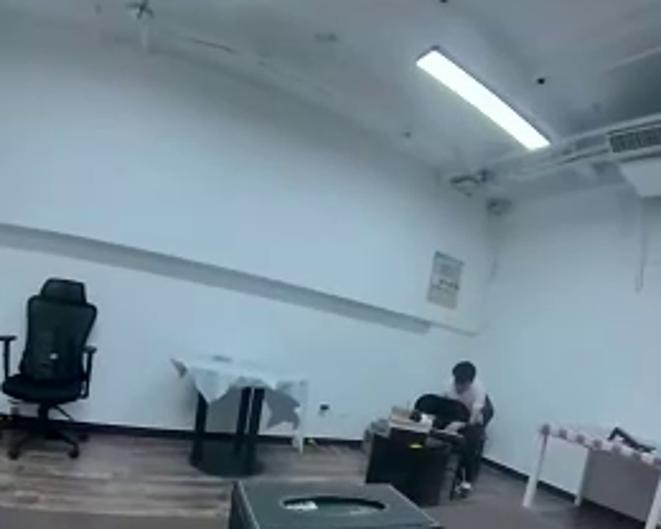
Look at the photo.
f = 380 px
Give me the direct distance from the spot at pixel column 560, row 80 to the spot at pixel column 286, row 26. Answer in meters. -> 2.32 metres
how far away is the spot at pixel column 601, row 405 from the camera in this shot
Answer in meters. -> 2.99 metres
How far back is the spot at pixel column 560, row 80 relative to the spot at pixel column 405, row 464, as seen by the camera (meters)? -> 0.71 metres
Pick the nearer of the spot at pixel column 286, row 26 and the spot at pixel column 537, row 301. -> the spot at pixel column 286, row 26
